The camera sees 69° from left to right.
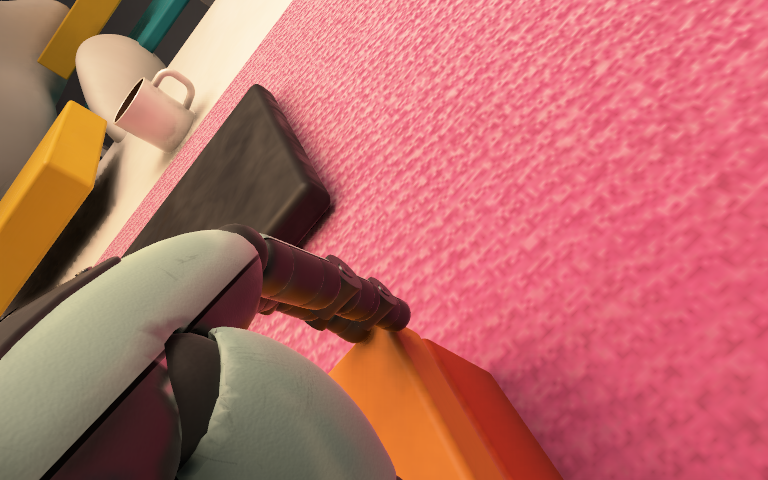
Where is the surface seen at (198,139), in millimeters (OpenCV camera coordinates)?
(-243, -132, 728)

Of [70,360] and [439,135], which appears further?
[439,135]

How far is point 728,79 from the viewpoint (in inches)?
8.44

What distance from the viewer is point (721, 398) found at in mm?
166

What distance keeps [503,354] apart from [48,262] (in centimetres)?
117.8

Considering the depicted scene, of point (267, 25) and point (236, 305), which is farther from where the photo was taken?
point (267, 25)

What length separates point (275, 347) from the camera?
8.2 cm

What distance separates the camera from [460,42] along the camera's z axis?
14.56 inches

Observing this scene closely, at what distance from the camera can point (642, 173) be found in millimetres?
222

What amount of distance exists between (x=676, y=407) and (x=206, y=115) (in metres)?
0.707

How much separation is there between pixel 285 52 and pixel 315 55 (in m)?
0.092

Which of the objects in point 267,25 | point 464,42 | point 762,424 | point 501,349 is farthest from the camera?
point 267,25

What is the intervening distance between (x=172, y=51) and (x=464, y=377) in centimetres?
312.4

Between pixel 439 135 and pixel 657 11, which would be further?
pixel 439 135

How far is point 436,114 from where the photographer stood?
350 mm

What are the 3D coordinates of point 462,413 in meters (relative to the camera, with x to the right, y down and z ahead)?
(0.024, 0.053, 0.171)

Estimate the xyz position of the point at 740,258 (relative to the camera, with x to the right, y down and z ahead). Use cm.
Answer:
(11.6, 0.6, 18.1)

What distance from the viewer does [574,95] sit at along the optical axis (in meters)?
0.270

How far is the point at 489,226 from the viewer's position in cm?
27.0

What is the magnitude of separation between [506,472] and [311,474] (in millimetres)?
101

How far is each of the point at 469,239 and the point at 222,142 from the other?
1.134 ft

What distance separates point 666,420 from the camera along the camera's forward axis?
0.570 feet

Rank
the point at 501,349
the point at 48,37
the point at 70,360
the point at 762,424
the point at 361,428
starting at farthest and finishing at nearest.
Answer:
the point at 48,37
the point at 501,349
the point at 762,424
the point at 361,428
the point at 70,360
